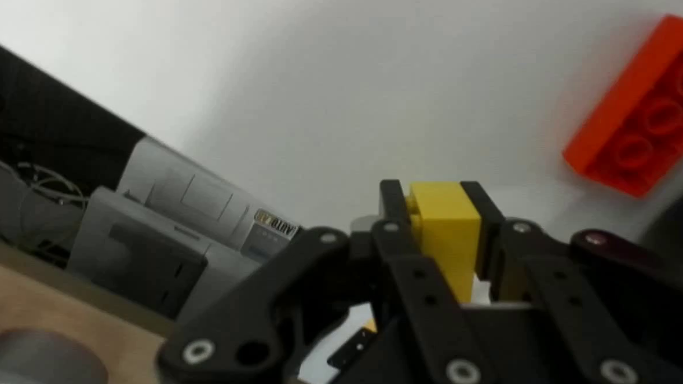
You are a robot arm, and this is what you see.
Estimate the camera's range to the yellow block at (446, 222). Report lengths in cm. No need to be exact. approx. 14 centimeters
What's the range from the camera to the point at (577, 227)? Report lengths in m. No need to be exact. approx. 0.21 meters
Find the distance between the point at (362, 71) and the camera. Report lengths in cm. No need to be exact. approx. 18 centimeters
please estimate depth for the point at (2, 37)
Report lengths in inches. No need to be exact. approx. 7 inches
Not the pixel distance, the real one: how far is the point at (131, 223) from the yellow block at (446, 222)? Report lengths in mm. approx. 909 millimeters
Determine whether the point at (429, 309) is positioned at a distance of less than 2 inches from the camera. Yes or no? no
